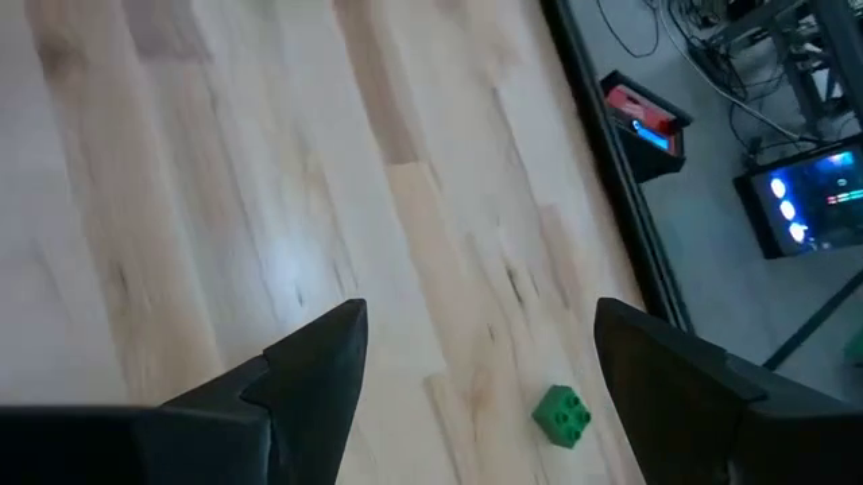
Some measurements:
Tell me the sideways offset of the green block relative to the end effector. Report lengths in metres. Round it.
I'd say 0.08 metres to the right.

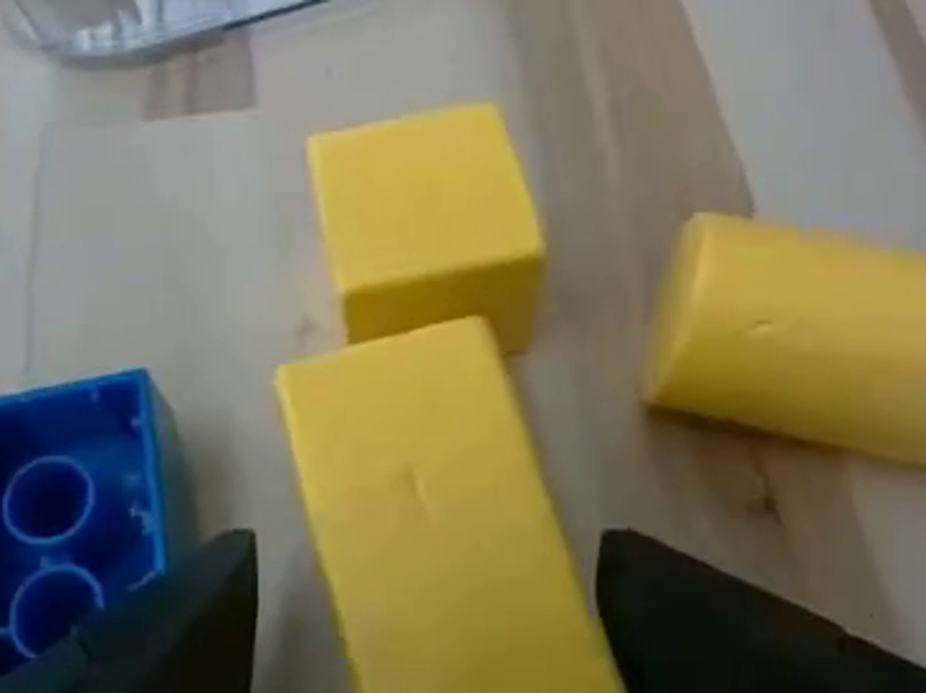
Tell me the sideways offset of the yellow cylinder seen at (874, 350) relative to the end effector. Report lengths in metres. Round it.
I'd say 0.06 metres to the right.

